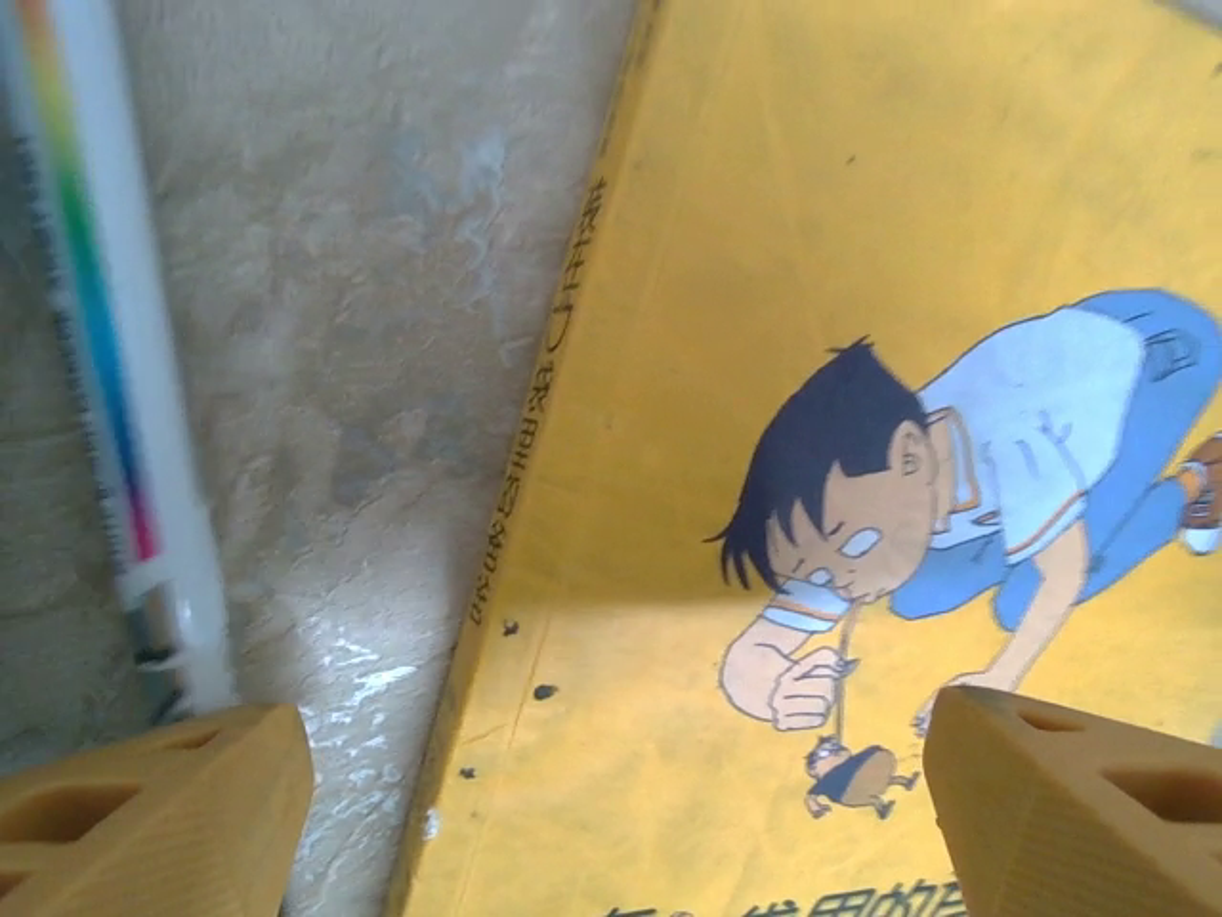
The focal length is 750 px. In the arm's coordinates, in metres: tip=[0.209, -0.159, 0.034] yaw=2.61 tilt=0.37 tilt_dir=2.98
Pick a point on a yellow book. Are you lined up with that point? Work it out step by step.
Yellow book: pixel (871, 419)
Spot straight below the gripper: (586, 683)
Error right in the image ≈ 0.040 m
Error up in the image ≈ 0.035 m
Image right, in the arm's axes = (cos(yaw), sin(yaw)) = (cos(2.61), sin(2.61)) = (-0.862, 0.507)
Image up, in the arm's axes = (-sin(yaw), cos(yaw)) = (-0.507, -0.862)
Move = error right · image right + error up · image up = 0.040 · (-0.862, 0.507) + 0.035 · (-0.507, -0.862) = (-0.052, -0.010) m
Goal = tip + move = (0.209, -0.159) + (-0.052, -0.010) = (0.157, -0.169) m
Length of the move = √((-0.052)² + (-0.010)²) = 0.053 m
Lined up (within 0.02 m)? 0.053 ≥ 0.02, so no
